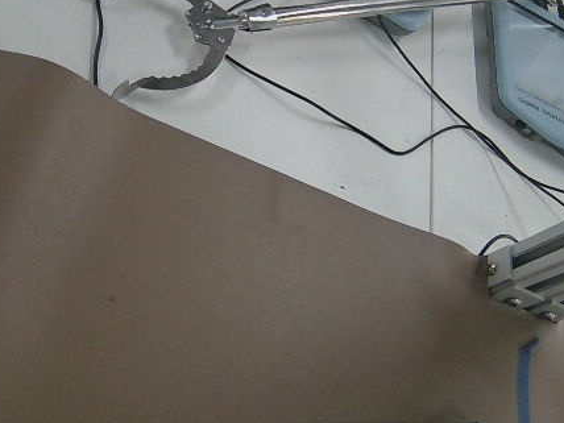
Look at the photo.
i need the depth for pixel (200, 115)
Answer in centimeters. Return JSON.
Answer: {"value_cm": 52.4}
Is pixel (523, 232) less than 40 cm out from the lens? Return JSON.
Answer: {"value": false}
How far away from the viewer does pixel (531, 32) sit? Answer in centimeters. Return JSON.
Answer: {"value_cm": 80.2}
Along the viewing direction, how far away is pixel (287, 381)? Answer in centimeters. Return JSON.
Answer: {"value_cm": 34.5}
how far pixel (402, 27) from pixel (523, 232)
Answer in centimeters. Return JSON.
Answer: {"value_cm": 25.9}
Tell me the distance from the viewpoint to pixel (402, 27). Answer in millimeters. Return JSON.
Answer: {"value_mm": 681}
